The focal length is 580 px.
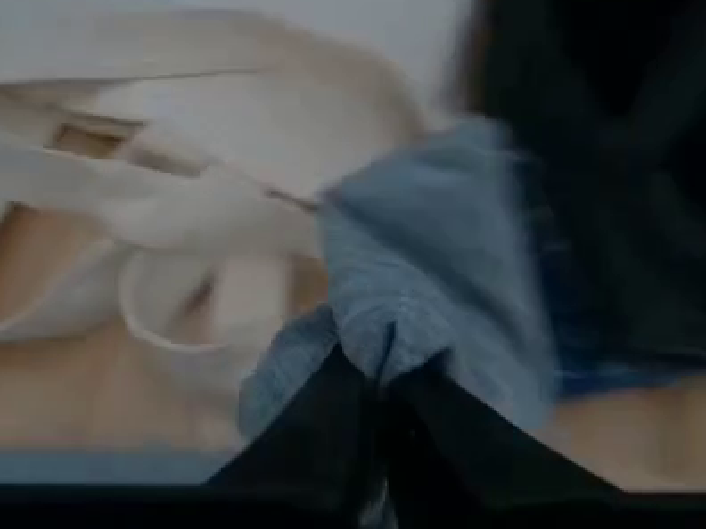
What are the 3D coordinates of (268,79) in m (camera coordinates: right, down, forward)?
(-0.043, -0.095, 0.293)

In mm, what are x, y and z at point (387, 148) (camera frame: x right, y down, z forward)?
(17, -57, 288)

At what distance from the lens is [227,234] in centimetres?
26.3

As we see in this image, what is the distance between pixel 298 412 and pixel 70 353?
8.58 inches

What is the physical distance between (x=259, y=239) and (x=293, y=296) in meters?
0.03

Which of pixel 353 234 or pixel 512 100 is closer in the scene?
pixel 353 234

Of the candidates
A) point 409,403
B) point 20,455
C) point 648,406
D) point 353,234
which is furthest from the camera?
point 648,406

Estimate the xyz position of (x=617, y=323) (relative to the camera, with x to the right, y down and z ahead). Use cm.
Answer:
(11.8, 2.6, 26.5)

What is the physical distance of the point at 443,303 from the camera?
0.371 ft

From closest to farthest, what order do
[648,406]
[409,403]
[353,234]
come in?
[409,403]
[353,234]
[648,406]

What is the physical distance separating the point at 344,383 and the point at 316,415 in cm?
1.3

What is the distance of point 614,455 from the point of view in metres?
0.27

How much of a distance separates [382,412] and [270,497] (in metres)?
0.06

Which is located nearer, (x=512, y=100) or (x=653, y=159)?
(x=653, y=159)

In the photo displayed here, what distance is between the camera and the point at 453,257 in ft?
0.39

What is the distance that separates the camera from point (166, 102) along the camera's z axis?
28.1 centimetres

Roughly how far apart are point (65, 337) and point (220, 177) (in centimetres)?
10.3

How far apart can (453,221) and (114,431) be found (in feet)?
0.63

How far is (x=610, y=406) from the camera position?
0.28m

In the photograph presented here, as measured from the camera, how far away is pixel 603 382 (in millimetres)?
271

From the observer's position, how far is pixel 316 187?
0.28m

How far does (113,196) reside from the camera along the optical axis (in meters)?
0.26

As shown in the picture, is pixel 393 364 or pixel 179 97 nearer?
pixel 393 364
